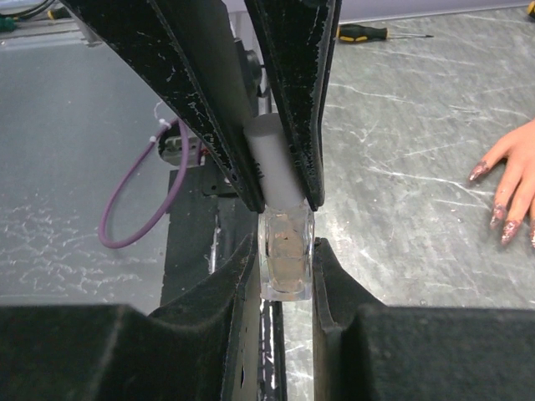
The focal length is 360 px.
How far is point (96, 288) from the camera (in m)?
0.392
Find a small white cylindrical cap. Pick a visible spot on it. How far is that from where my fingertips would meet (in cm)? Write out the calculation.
Where the fingertips would meet: at (290, 244), depth ≈ 14.9 cm
Small white cylindrical cap: at (264, 134), depth ≈ 11.0 cm
Ahead = object depth - fingertip depth = 11.0 - 14.9 = -3.9 cm
Right of the fingertips ≈ -0.6 cm
Down from the fingertips ≈ -3.8 cm
Straight-line distance = √(ahead² + right² + down²) = √((-3.9)² + (-0.6)² + (-3.8)²) = 5.5 cm
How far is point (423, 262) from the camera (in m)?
0.388
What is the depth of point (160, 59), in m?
0.082
